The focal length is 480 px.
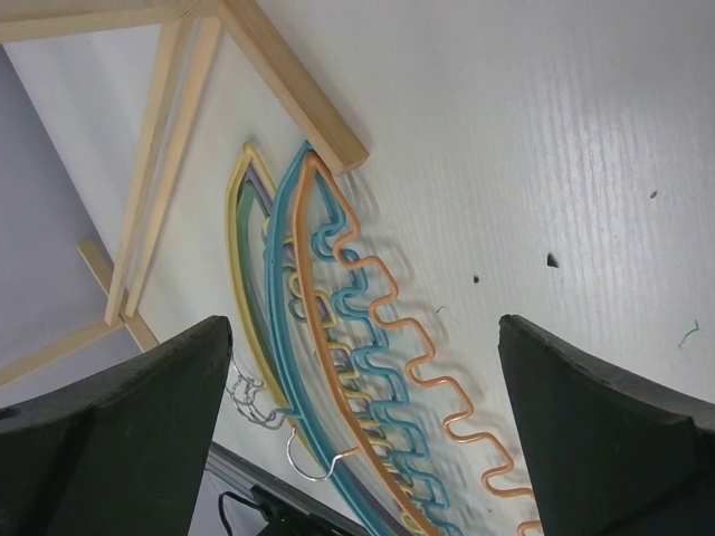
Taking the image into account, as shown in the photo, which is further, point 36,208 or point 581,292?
point 36,208

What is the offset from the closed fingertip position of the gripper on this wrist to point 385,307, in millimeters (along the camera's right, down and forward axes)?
(19, 11, 191)

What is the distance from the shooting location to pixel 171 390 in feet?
0.345

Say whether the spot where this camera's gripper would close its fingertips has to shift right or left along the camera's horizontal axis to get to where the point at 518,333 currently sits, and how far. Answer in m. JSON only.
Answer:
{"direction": "right", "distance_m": 0.042}

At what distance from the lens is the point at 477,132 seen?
0.235m

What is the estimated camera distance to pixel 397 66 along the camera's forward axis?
0.249 meters

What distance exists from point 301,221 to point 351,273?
0.164 ft

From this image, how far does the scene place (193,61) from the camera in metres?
0.325

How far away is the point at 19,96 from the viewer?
708mm

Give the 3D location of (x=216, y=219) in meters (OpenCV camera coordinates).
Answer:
(-0.131, -0.045, 0.451)

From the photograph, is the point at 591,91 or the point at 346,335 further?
the point at 346,335

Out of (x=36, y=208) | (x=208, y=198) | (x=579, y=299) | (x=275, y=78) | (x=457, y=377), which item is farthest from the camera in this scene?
(x=36, y=208)

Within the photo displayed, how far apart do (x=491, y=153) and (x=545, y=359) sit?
14.9 centimetres

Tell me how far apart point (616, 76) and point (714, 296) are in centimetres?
9.9

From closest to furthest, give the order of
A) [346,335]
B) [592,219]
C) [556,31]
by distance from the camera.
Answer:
[556,31] → [592,219] → [346,335]

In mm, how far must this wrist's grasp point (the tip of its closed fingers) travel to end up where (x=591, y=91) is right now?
136

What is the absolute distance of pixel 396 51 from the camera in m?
0.246

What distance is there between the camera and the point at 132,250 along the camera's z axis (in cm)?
54.4

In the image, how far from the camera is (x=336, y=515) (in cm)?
59.1

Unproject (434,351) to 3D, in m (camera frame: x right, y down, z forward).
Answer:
(0.050, 0.054, 0.313)

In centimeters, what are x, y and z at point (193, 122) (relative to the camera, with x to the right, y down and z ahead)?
(-13.3, -11.9, 39.5)

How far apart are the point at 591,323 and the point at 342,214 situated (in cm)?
15.9

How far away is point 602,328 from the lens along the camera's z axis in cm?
23.6

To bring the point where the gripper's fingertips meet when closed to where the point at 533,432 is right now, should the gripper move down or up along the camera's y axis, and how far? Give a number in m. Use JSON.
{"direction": "down", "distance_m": 0.024}

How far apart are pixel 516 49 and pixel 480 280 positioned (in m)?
0.123

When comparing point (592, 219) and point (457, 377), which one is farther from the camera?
point (457, 377)

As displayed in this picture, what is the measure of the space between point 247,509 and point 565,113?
0.841m
